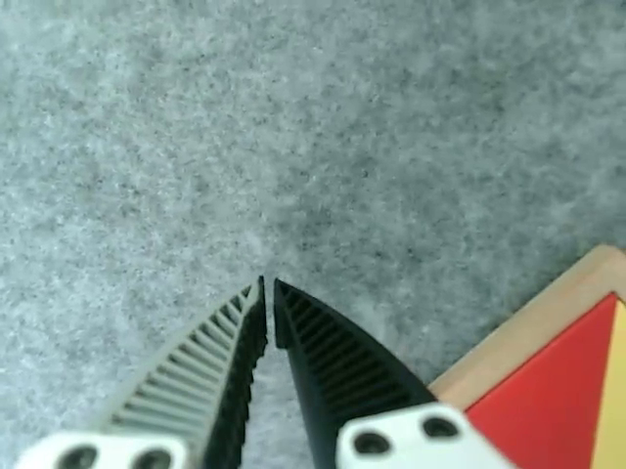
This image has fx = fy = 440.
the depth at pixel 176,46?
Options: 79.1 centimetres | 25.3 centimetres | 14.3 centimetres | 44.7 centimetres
14.3 centimetres

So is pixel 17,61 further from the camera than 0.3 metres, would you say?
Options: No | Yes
No

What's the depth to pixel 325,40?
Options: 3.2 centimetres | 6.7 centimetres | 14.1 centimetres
14.1 centimetres

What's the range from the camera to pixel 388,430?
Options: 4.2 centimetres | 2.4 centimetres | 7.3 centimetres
7.3 centimetres

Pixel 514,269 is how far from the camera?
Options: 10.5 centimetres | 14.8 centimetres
14.8 centimetres

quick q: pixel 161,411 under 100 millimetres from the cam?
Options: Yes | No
Yes

